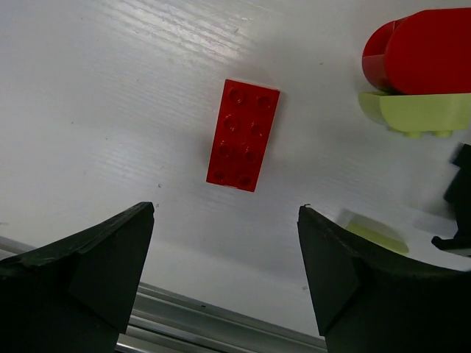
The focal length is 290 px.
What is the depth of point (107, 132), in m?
0.19
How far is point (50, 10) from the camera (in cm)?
16.8
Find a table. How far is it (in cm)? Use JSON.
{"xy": [110, 88], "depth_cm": 18.2}
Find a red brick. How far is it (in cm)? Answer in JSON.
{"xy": [243, 134], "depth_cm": 16.8}
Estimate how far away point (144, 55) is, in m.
0.17
